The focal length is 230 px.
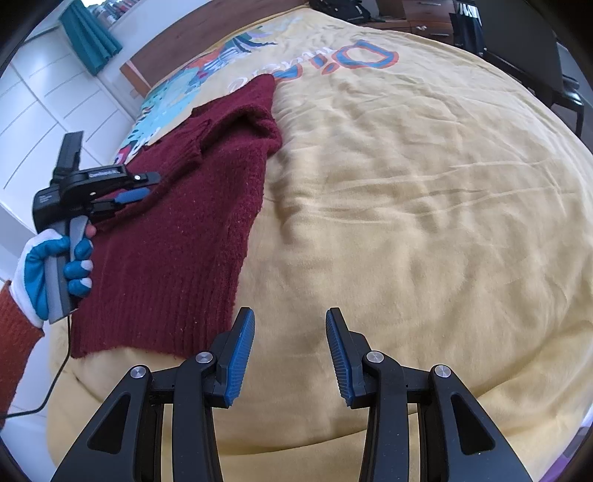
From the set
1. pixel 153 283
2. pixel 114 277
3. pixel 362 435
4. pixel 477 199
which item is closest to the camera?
pixel 362 435

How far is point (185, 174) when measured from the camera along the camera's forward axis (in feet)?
0.895

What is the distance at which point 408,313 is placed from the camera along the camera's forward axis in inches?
4.84

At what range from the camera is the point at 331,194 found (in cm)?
17.8

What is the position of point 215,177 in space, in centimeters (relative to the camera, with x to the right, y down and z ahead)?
(-8.6, -8.4, 23.6)

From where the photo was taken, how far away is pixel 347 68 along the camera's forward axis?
0.273 m

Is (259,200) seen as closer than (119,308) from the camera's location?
Yes

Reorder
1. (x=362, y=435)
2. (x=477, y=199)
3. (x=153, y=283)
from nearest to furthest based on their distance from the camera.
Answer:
(x=362, y=435) → (x=477, y=199) → (x=153, y=283)

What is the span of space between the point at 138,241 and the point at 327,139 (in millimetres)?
266

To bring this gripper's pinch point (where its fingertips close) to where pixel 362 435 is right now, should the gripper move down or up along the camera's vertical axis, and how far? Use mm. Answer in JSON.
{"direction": "down", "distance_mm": 75}

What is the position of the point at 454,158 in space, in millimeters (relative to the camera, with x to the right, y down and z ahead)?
(137, -78, 143)

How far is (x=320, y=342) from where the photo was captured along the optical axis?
0.449 ft

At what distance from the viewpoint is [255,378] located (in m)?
0.142

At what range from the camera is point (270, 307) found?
16.0 cm

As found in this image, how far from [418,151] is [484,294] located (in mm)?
127

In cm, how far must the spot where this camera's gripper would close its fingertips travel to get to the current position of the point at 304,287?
3.1

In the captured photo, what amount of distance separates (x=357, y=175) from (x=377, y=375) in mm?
152

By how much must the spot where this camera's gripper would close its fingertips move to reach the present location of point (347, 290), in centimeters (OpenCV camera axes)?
(3.5, -1.1, 1.5)

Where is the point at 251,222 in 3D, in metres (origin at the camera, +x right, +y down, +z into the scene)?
(-0.031, -0.023, 0.173)

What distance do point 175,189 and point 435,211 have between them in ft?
0.956

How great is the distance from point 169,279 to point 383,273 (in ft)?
0.632

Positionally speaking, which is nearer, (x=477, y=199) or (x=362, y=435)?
(x=362, y=435)

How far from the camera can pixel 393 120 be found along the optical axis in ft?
0.601

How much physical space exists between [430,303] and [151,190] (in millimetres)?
353

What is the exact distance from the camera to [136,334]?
0.197 m

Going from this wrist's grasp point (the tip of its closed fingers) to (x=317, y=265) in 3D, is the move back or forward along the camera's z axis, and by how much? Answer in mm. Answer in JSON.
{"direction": "forward", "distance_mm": 30}
